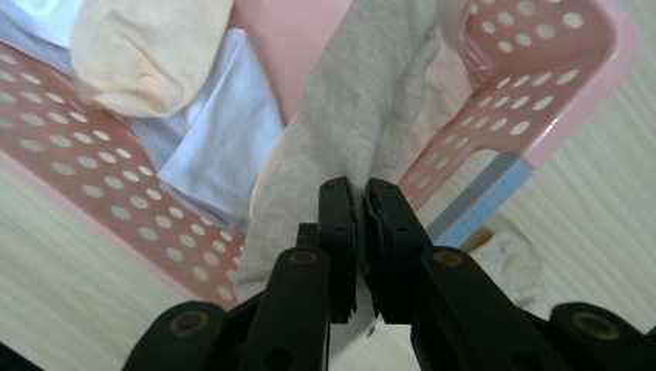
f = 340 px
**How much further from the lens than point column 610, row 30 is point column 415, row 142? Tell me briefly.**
0.081 meters behind.

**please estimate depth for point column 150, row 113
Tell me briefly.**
Approximately 0.176 meters.

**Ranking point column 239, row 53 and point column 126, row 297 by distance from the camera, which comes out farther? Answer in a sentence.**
Point column 126, row 297 is farther.

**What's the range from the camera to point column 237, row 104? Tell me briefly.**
About 0.189 meters from the camera.

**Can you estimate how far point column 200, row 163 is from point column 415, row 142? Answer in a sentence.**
My estimate is 0.131 meters.

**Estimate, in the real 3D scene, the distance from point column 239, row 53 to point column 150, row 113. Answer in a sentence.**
That's roughly 0.057 meters.

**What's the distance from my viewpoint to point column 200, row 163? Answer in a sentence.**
It's about 0.181 meters away.

